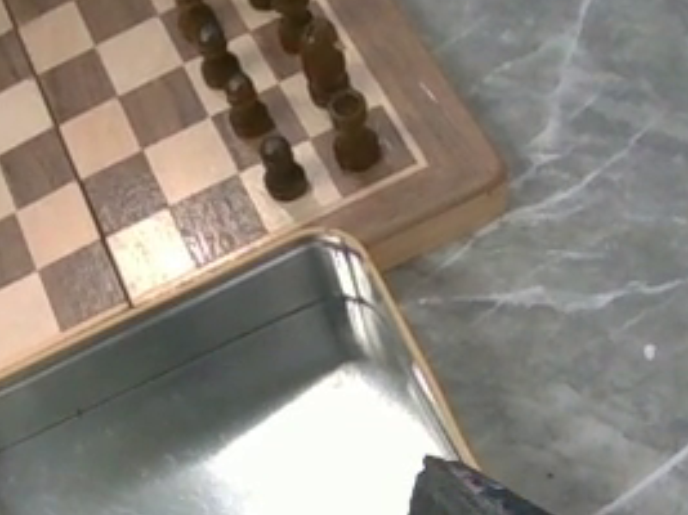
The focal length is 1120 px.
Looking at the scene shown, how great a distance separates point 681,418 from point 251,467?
5.71 inches

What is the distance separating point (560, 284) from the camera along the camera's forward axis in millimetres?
421

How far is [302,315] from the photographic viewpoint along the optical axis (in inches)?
16.41

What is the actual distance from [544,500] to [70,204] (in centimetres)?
20.9

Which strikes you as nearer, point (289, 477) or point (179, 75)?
point (289, 477)

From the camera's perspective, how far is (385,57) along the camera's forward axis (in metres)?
0.448

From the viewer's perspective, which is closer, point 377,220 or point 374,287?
point 374,287

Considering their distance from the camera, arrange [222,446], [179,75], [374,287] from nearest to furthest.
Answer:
1. [374,287]
2. [222,446]
3. [179,75]

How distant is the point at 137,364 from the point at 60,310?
0.037m

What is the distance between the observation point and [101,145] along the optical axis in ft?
1.473

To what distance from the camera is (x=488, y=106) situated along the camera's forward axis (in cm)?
46.2

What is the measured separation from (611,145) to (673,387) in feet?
0.322

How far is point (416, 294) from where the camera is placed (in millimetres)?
427

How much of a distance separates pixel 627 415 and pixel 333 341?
103mm

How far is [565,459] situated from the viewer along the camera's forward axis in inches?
15.38

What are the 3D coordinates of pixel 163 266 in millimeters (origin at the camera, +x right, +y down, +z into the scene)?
(-69, 3, 418)

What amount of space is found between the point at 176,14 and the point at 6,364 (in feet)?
0.550

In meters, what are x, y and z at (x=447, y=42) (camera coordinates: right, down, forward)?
(0.039, -0.087, 0.479)

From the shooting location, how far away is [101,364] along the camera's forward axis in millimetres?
405

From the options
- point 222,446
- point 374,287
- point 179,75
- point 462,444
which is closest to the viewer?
point 462,444

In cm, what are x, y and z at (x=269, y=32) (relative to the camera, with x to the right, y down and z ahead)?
(-3.2, -9.1, 46.4)

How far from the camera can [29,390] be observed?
399 mm
